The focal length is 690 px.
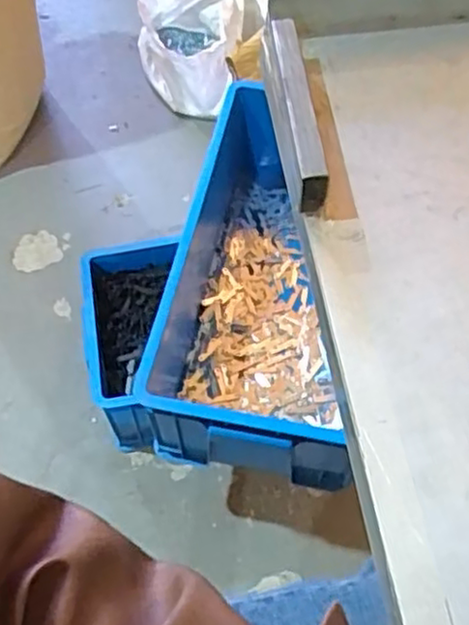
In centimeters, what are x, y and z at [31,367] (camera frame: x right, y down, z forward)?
(-39.7, 10.6, 137.9)

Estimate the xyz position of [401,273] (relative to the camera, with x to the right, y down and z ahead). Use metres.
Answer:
(0.113, -0.027, 0.461)

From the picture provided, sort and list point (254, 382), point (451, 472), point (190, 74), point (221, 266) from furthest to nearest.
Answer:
1. point (190, 74)
2. point (221, 266)
3. point (254, 382)
4. point (451, 472)

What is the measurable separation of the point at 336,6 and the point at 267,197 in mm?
700

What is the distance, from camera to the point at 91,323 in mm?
1153

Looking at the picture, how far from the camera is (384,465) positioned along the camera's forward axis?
39.3 centimetres

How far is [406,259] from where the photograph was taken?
0.47 meters

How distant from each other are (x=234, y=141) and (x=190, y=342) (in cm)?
37.5

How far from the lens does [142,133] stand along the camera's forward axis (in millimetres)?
1677

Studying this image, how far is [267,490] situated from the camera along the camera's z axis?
121.0 cm

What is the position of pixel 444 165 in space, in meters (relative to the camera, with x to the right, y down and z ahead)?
(0.158, -0.111, 0.509)

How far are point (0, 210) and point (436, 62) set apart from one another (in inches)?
46.67

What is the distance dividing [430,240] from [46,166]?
1301 mm

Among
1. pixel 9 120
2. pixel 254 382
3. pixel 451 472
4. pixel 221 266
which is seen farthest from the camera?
pixel 9 120

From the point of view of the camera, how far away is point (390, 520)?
37.9 cm

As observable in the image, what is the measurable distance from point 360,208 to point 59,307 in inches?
39.92

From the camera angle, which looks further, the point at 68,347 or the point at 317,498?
the point at 68,347

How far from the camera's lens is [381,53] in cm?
59.1

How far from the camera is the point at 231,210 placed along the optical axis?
1.30 m

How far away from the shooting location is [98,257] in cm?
121.3

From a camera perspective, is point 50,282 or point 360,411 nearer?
point 360,411

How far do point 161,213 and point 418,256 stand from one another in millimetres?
1148

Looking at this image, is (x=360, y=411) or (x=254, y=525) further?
(x=254, y=525)
